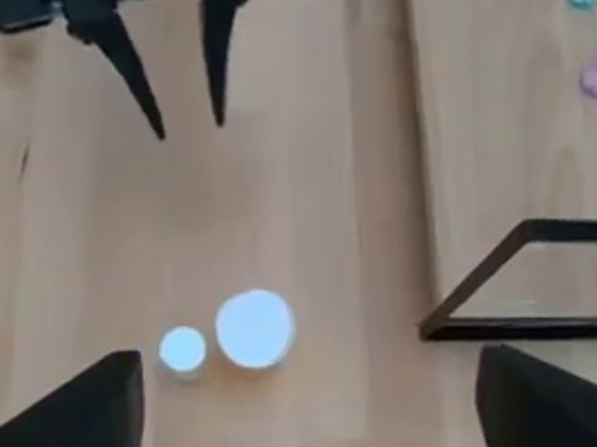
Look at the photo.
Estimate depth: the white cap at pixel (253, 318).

~16.5 in

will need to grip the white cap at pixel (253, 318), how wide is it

~1.8 in

